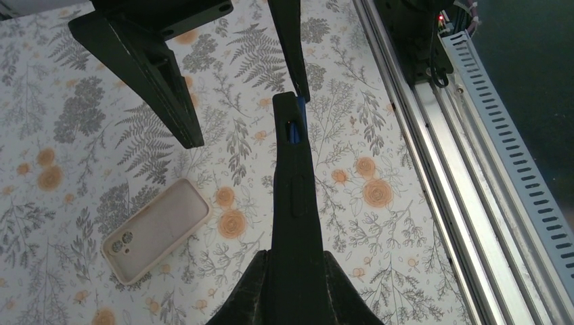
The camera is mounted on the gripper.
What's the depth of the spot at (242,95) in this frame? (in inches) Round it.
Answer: about 19 in
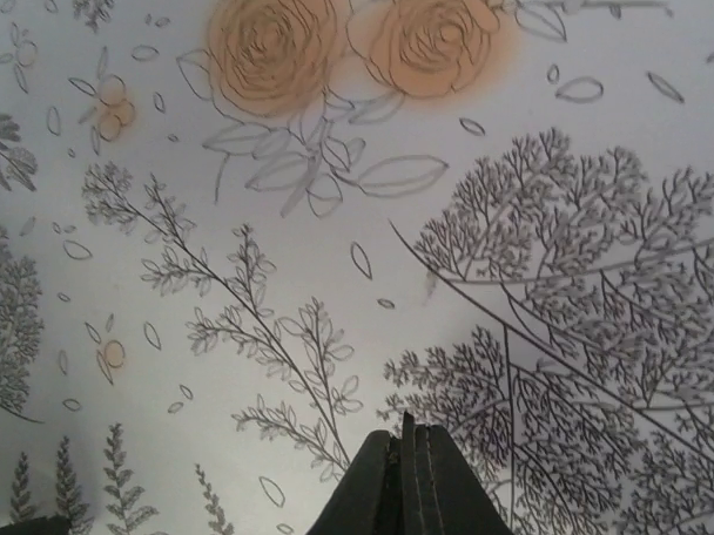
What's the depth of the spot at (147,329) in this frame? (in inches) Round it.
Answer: about 5 in
